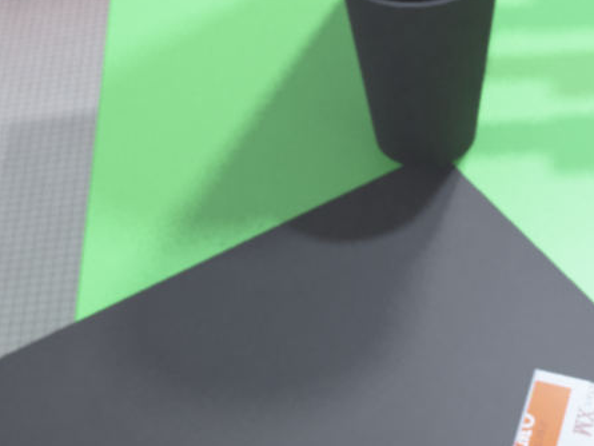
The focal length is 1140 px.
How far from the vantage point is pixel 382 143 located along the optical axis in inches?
24.40

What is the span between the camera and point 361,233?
1.934 ft

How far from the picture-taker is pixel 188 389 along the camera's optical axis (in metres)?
0.533

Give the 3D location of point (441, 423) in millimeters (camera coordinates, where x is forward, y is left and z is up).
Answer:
(507, -63, -88)

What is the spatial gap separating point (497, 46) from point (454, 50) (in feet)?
0.449

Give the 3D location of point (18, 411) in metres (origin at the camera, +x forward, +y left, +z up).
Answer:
(0.534, 0.132, -0.090)

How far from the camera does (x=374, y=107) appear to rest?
0.600 meters

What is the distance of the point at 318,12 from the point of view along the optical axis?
72.3cm

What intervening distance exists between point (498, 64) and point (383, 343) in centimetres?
21.0

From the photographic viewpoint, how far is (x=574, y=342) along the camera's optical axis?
53.0cm

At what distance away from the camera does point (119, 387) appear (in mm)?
538

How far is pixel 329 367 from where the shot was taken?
1.750 ft
